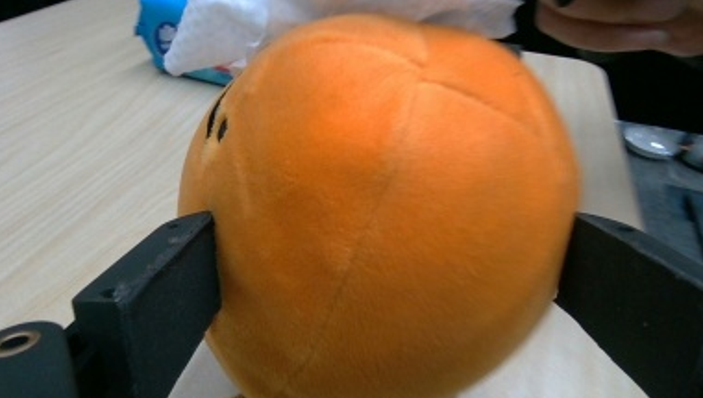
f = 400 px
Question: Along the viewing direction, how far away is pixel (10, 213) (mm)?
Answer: It's 217 mm away.

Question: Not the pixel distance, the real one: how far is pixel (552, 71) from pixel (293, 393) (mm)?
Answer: Roughly 376 mm.

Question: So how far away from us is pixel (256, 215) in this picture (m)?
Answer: About 0.077 m from the camera.

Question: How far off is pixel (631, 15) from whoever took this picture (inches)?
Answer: 6.1 in or so.

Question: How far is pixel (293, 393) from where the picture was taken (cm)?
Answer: It's roughly 8.1 cm from the lens.

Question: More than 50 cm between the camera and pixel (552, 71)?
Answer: No.

